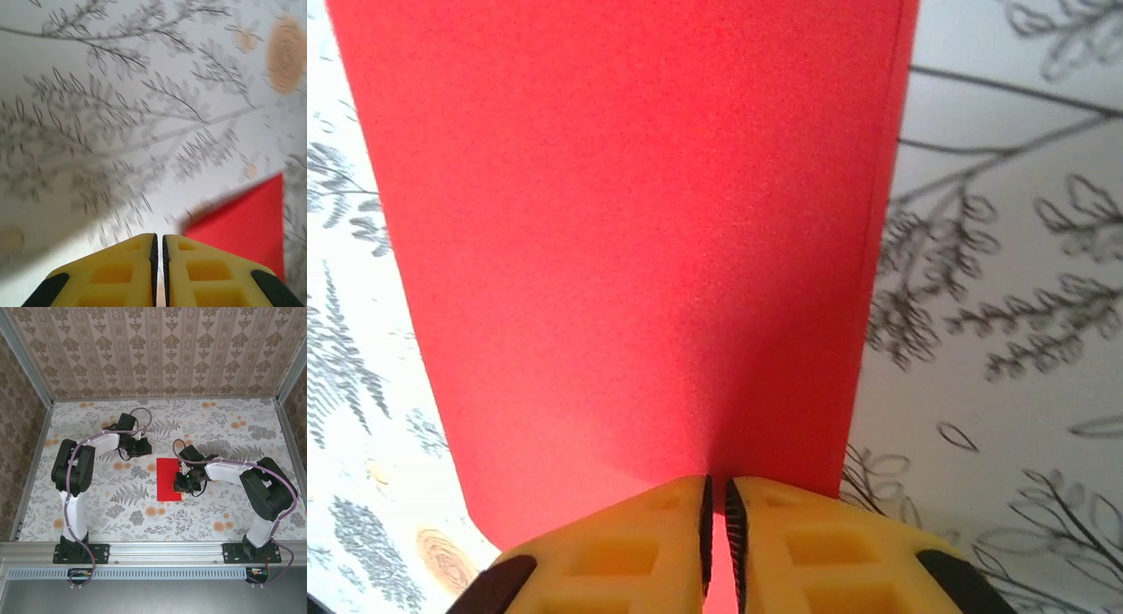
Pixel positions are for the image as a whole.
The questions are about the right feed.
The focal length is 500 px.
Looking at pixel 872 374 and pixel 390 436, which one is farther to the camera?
pixel 390 436

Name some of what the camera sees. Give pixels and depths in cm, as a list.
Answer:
- red sheet (638, 230): 7.8 cm

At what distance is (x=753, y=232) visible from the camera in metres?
0.069

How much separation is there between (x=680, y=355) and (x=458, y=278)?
5.4 centimetres

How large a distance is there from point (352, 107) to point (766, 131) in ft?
0.304

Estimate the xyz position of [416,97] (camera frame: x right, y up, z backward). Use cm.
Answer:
(-5.5, 3.8, -9.0)

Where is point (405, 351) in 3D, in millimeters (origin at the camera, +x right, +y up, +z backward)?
(-82, -12, -129)

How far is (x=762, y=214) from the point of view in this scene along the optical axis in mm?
68

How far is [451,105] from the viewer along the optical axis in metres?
0.086

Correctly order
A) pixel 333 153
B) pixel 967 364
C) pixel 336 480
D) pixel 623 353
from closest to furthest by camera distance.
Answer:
1. pixel 967 364
2. pixel 623 353
3. pixel 333 153
4. pixel 336 480

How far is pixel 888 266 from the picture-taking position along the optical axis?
6.4cm

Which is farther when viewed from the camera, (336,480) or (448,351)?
(336,480)

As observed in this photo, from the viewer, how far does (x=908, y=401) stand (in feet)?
0.229

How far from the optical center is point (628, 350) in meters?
0.088

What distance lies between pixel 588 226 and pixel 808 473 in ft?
0.178

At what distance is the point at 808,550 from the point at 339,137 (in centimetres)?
12.6

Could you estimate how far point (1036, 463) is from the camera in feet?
0.212

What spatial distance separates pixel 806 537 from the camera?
0.071 m
